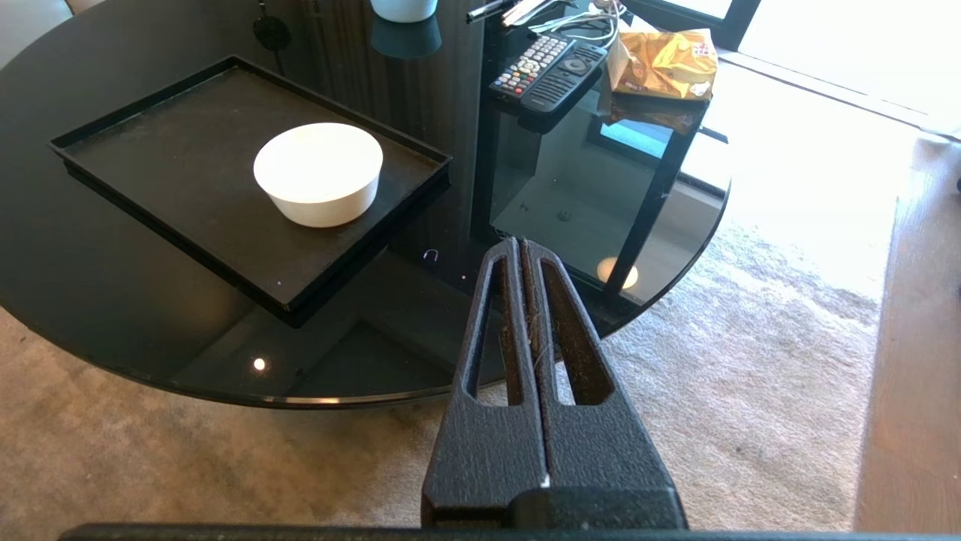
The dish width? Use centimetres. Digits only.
11.4
